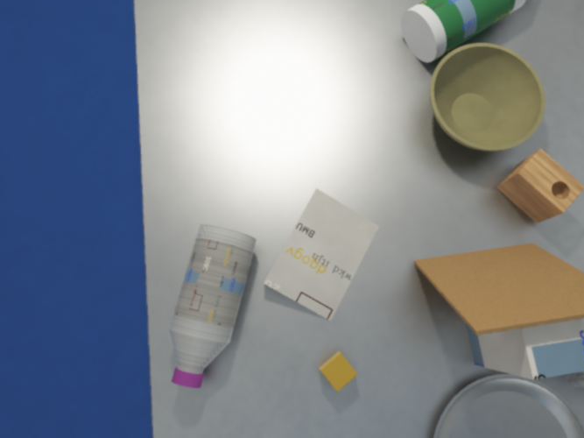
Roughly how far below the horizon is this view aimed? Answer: 78°.
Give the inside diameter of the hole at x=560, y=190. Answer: 0.02 meters.
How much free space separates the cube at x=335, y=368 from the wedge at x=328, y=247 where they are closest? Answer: 0.03 meters.
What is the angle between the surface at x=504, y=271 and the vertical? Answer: 27°.
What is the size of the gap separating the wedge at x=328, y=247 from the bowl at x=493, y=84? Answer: 0.13 meters.
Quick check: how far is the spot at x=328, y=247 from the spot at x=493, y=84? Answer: 0.29 meters.
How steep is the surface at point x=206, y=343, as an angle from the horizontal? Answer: 39°.
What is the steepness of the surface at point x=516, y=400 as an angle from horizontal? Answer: 0°.
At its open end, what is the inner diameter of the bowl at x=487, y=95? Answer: 0.13 meters.
